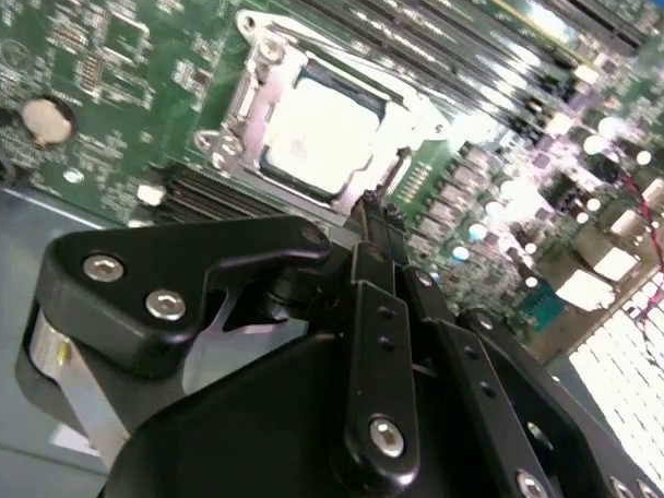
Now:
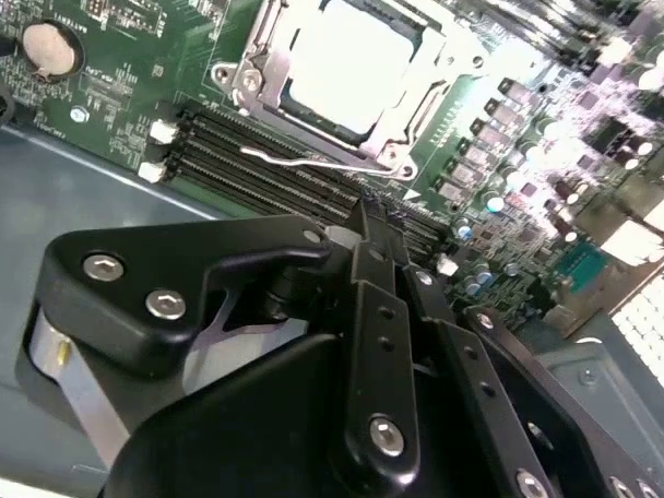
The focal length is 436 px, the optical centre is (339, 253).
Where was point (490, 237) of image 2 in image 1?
[458, 281]
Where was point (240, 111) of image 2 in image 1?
[222, 173]
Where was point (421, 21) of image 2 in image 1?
[383, 95]
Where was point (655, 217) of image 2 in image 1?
[604, 267]
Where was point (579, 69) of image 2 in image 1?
[529, 137]
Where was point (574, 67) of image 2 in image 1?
[525, 135]
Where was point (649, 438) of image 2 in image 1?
hidden
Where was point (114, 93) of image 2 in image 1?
[105, 157]
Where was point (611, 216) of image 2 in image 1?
[566, 264]
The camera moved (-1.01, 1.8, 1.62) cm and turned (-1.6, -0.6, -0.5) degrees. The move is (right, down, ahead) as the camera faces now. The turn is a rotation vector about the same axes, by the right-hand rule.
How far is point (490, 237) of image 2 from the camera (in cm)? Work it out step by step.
Match in image 1: (458, 281)
Lens distortion: small
Without the rotation = (458, 281) rotated by (1.6, 0.6, 0.5) degrees = (463, 270)
Shift in y = 270 − 237 = 33 px
Pixels from centre = 270 − 253 = 17 px
Depth = (focal length × move down − pixels from centre × move ahead) ÷ shift = (436 × 1.8 − 17 × 1.62) ÷ 33 = (784.8 − 27.54) ÷ 33 = 757.26 ÷ 33 = 22.9 cm
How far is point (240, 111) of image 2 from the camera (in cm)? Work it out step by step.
Match in image 1: (222, 173)
Lens distortion: small
Without the rotation = (222, 173) rotated by (1.6, 0.6, 0.5) degrees = (227, 160)
Shift in y = 160 − 111 = 49 px
Pixels from centre = 160 − 253 = -93 px
Depth = (focal length × move down − pixels from centre × move ahead) ÷ shift = (436 × 1.8 − (-93) × 1.62) ÷ 49 = (784.8 − (-150.66)) ÷ 49 = 935.46 ÷ 49 = 19.1 cm
